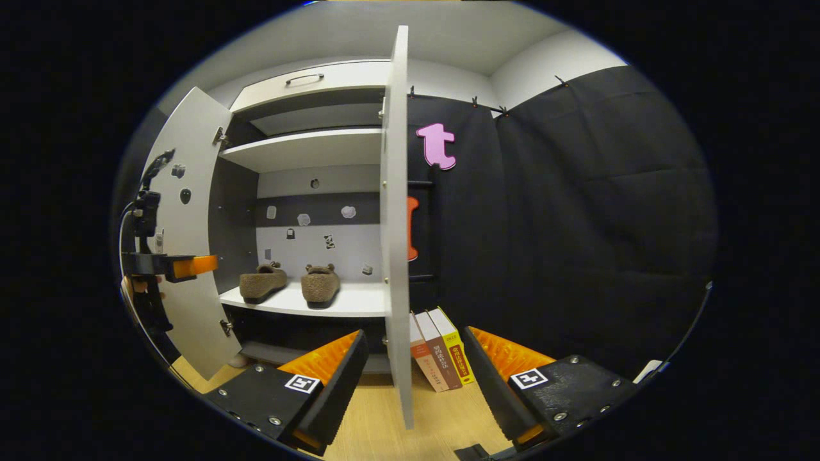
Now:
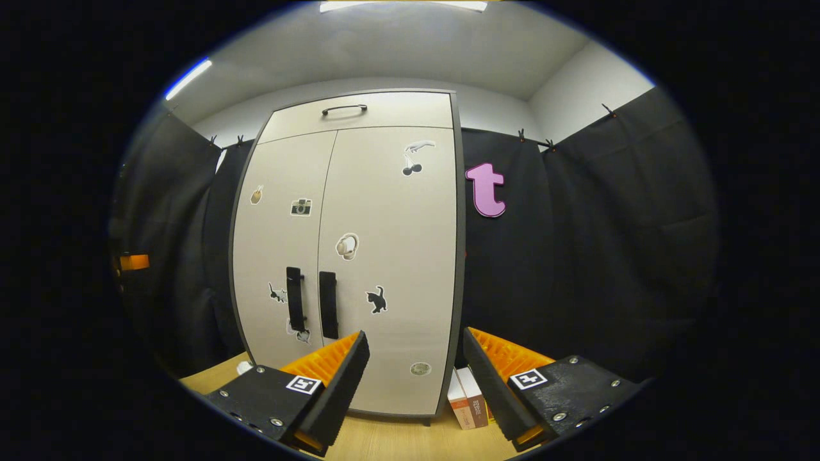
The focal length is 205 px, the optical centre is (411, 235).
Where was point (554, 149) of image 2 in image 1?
[507, 114]
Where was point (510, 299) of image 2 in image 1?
[467, 252]
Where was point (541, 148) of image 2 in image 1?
[494, 114]
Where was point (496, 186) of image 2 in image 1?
[446, 142]
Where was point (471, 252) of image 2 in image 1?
[422, 204]
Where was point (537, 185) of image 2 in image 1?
[489, 144]
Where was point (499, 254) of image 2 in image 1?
[451, 206]
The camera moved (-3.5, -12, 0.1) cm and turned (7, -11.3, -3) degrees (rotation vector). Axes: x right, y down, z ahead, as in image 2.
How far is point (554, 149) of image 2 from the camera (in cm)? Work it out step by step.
Match in image 1: (507, 114)
Lens distortion: too large to triangulate
Depth: about 91.9 cm
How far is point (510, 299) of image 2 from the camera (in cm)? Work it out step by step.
Match in image 1: (467, 252)
Lens distortion: too large to triangulate
Depth: about 80.3 cm
